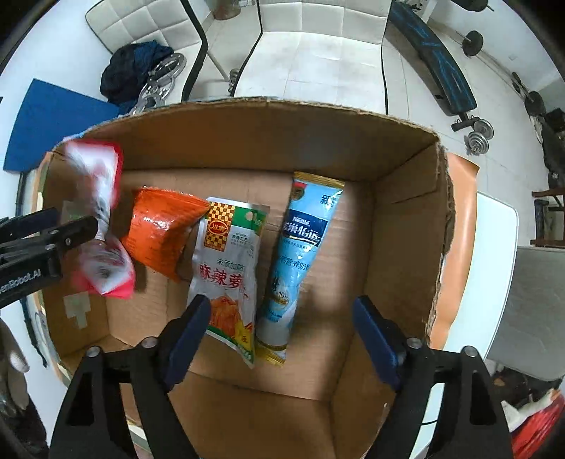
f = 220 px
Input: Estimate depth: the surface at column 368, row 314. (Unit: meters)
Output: The surface at column 368, row 314 is at a depth of 0.091 meters.
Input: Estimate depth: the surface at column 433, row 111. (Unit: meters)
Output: The surface at column 433, row 111 is at a depth of 0.827 meters.
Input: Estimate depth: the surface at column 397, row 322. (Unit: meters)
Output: The surface at column 397, row 322 is at a depth of 0.122 meters.
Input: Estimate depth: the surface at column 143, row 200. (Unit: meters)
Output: The surface at column 143, row 200 is at a depth of 0.172 meters.
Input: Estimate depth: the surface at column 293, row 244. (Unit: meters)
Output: The surface at column 293, row 244 is at a depth of 0.179 meters.
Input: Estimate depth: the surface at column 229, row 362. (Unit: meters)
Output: The surface at column 229, row 362 is at a depth of 0.221 meters.
